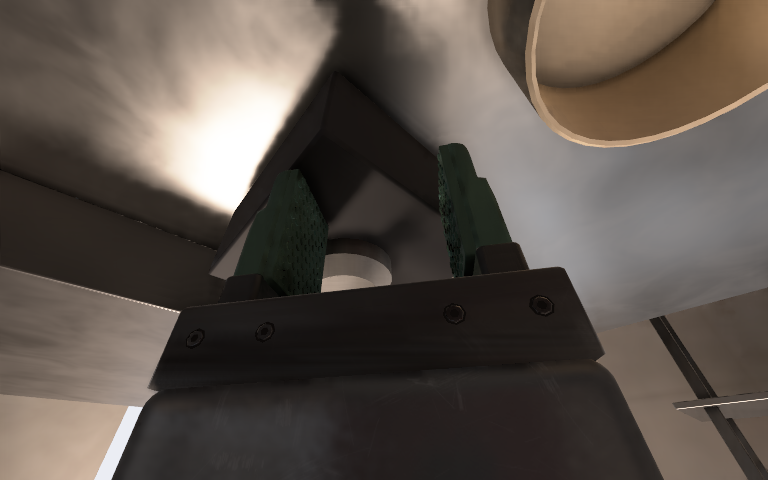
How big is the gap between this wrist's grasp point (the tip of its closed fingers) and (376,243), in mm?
37

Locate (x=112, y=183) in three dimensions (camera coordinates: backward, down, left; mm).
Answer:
(-193, -37, 180)

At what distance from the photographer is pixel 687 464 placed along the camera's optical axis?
625 mm

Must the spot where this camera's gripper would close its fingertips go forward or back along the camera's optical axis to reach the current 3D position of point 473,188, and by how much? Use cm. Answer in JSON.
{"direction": "back", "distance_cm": 3.7}

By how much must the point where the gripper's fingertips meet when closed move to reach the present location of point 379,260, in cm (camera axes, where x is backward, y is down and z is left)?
(-2.6, 3.2, -0.1)

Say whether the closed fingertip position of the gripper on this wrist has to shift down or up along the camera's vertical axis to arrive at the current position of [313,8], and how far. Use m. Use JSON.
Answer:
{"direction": "up", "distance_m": 0.076}

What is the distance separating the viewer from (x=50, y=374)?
324 millimetres

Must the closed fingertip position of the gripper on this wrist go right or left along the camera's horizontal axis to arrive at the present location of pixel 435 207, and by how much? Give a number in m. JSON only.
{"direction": "right", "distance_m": 0.028}

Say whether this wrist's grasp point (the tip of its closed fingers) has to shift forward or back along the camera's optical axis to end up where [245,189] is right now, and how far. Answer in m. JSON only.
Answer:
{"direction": "forward", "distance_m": 0.069}

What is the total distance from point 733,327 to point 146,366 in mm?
1097

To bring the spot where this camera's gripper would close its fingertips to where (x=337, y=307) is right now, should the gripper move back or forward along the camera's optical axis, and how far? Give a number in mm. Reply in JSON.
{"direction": "back", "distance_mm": 62}

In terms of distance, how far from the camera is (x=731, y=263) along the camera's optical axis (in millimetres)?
280

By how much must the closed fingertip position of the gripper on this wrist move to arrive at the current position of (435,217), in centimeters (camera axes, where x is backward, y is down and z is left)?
(-1.3, 1.0, -2.9)

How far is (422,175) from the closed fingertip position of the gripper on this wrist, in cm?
3.3

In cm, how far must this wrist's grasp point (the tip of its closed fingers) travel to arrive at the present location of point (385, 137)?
3.1

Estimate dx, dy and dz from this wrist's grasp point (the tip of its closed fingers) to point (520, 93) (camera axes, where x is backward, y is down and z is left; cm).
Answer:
(-2.2, -5.5, -7.4)

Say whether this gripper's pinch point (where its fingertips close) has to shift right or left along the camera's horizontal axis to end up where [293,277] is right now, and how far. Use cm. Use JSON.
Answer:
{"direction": "left", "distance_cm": 2.7}

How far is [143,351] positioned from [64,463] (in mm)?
4268

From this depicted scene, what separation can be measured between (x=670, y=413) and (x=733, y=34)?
35.72 inches

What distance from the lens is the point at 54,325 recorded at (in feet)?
0.730
